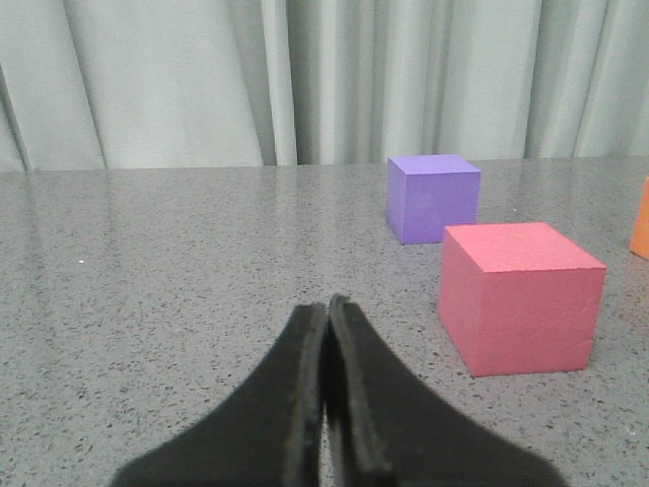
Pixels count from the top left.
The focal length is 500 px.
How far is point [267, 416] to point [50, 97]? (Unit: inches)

My estimate is 25.0 in.

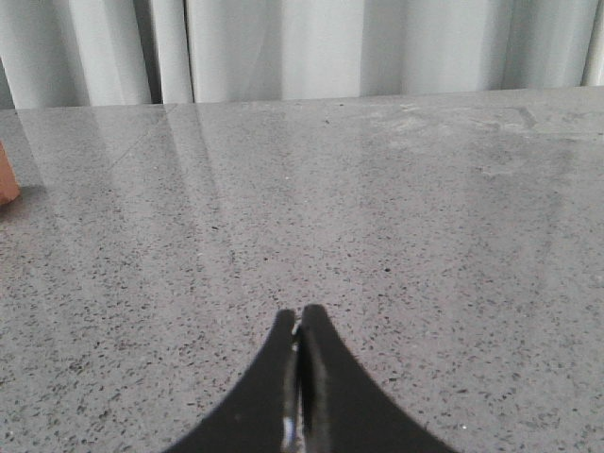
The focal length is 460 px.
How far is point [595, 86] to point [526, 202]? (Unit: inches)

My estimate is 15.6 in.

